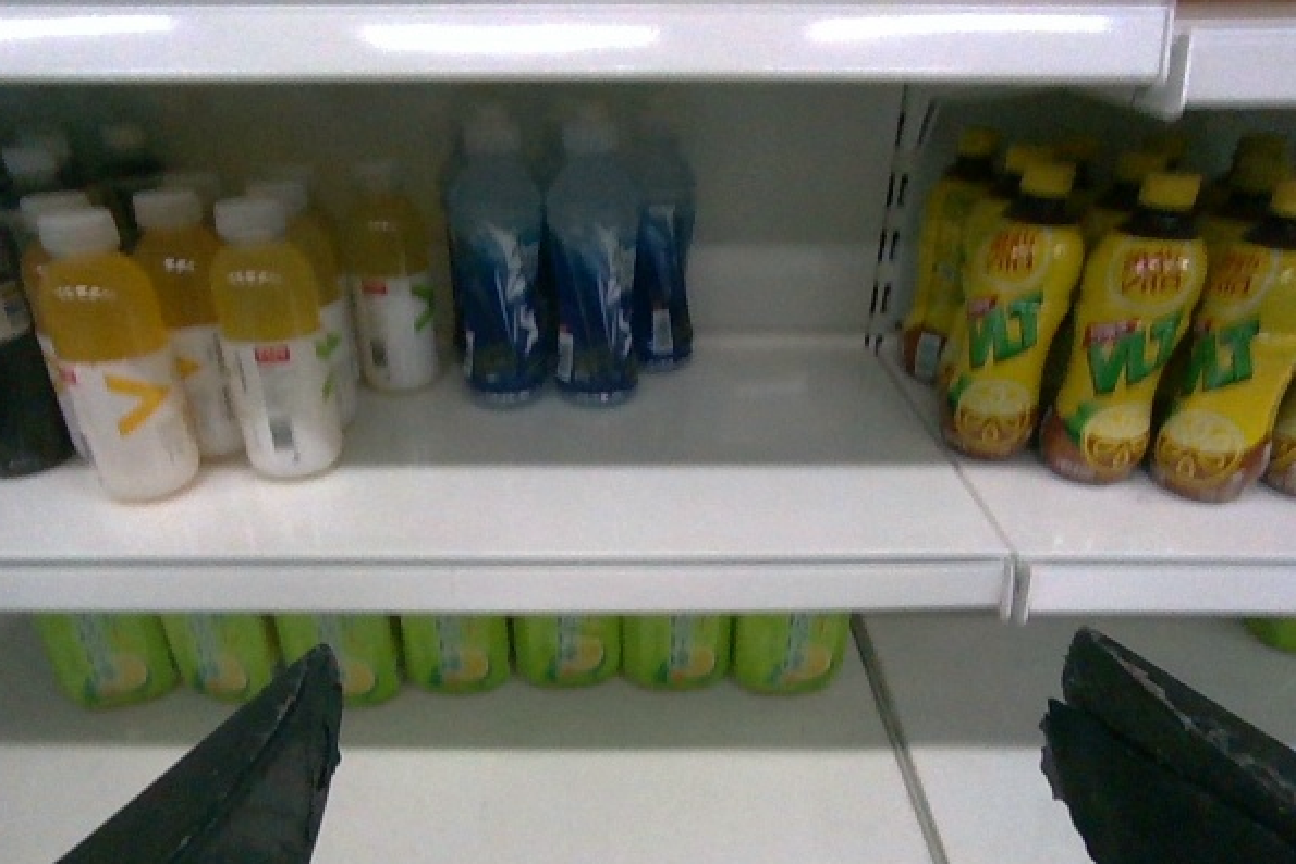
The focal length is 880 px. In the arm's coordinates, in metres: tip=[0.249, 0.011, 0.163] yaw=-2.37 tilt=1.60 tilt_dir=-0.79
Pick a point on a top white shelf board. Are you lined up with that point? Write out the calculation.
Top white shelf board: at (179, 51)
Where the gripper would land, going straight down: below the image
Offset right in the image ≈ -0.203 m
Offset up in the image ≈ 0.332 m
Image right, in the arm's axes = (cos(yaw), sin(yaw)) = (cos(-2.37), sin(-2.37)) = (-0.717, -0.697)
Image up, in the arm's axes = (-sin(yaw), cos(yaw)) = (0.697, -0.717)
Move = offset right * image right + offset up * image up = -0.203 * (-0.717, -0.697) + 0.332 * (0.697, -0.717) = (0.377, -0.097) m
New position = tip + move = (0.249, 0.011) + (0.377, -0.097) = (0.626, -0.086) m
Length of the move = sqrt(0.377^2 + (-0.097)^2) = 0.389 m
Lined up (within 0.02 m)? 0.389 >= 0.02, so no
